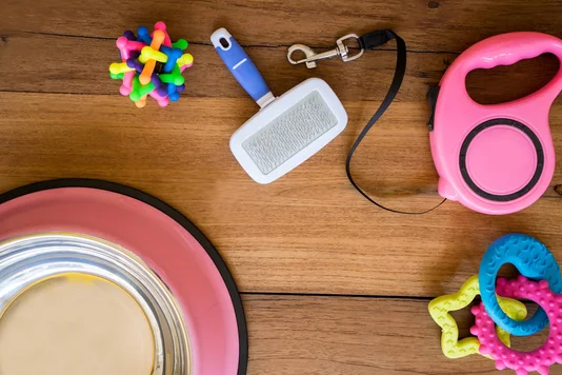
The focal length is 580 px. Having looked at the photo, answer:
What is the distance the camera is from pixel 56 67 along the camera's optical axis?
0.63 meters

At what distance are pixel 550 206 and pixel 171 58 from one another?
44 cm

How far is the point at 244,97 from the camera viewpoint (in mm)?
632

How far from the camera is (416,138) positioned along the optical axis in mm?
640

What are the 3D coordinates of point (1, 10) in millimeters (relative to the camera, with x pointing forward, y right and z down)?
(626, -300, -190)

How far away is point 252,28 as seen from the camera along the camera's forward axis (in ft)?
2.07

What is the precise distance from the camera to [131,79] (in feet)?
1.86

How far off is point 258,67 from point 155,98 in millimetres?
116

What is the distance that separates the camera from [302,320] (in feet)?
2.13

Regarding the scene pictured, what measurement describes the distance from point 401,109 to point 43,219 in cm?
39

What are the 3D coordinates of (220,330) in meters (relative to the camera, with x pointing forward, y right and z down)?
(0.61, -0.06, 0.15)

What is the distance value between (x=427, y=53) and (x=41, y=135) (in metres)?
0.43

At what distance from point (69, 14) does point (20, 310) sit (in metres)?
0.32

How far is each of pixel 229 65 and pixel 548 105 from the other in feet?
1.12

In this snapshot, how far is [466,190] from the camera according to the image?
606mm

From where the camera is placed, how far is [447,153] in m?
0.60

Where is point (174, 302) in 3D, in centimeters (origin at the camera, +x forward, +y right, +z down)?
(57, -10, 11)

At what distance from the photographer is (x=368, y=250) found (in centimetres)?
65
